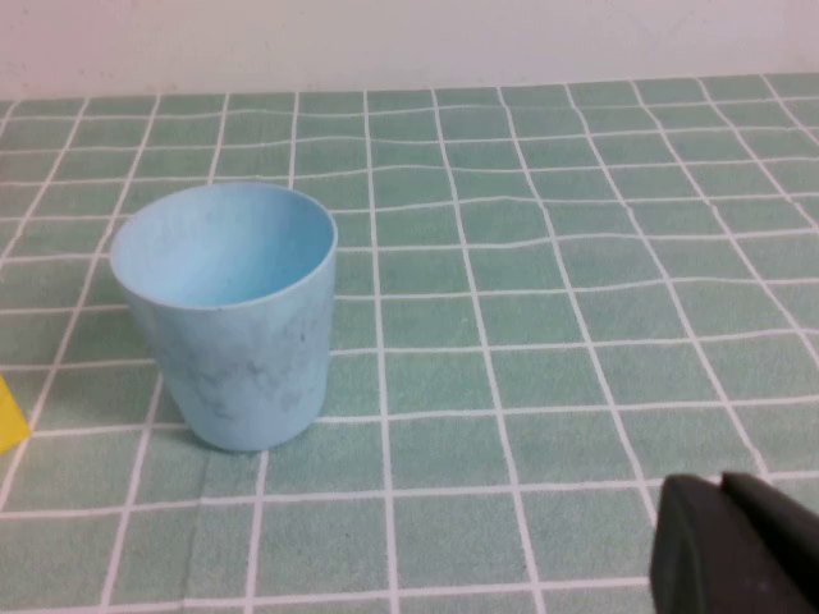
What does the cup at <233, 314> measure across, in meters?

0.072

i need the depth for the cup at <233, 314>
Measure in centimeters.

25.6

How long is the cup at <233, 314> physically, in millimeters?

107

